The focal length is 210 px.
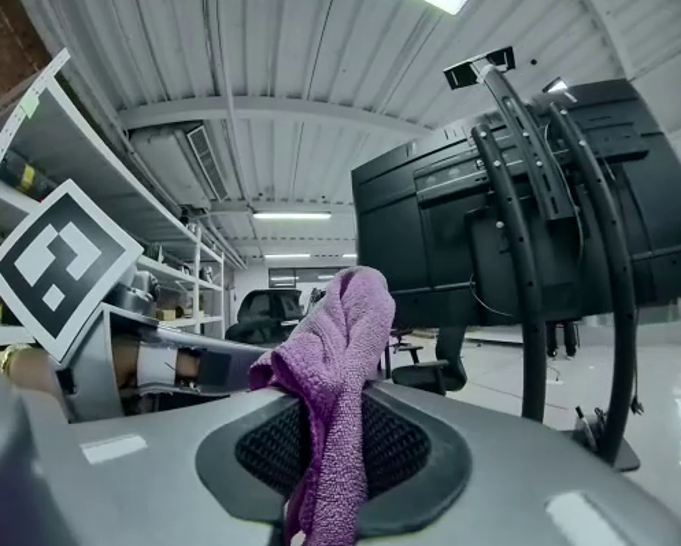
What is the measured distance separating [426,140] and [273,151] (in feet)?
6.921

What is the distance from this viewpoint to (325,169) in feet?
8.635

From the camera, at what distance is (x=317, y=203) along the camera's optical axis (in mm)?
3496

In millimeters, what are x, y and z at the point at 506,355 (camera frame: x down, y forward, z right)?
(1352, 2735, 2711)

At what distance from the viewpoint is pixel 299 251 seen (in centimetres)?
408.7

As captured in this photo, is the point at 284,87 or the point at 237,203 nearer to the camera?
the point at 284,87

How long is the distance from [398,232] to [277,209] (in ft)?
10.000

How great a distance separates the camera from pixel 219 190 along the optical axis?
2.348 meters

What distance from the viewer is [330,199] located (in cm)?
344.1

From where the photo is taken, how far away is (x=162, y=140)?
129.8 cm

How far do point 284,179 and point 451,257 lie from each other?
2.775m

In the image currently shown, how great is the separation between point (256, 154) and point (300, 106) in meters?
0.936

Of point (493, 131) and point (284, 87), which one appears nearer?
point (493, 131)

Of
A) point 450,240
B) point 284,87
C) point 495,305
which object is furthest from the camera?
point 284,87

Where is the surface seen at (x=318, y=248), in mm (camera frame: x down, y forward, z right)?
(-490, 4188, -448)

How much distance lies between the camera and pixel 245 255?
392.9 centimetres

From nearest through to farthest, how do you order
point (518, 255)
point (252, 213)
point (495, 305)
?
point (518, 255)
point (495, 305)
point (252, 213)

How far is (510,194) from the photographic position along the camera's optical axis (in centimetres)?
36.2

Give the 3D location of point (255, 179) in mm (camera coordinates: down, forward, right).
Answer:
(-1332, 2661, -1199)

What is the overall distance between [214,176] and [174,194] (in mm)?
612

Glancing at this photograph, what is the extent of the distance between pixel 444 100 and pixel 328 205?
239.3 centimetres

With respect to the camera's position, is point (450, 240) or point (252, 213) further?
point (252, 213)

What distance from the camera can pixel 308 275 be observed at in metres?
4.243
